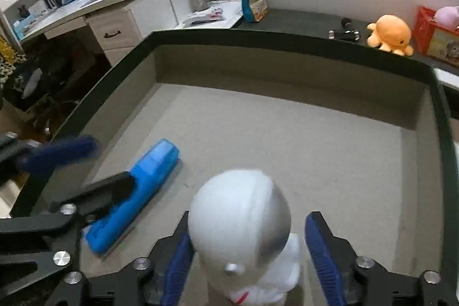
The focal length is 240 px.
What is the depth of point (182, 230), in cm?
9.6
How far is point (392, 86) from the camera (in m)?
0.170
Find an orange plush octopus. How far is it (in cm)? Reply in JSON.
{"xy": [391, 35], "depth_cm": 68.8}
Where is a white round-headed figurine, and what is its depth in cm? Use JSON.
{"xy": [244, 233], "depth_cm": 7.9}
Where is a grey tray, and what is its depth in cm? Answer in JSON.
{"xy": [441, 107], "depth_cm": 12.6}
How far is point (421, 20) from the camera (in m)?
0.710
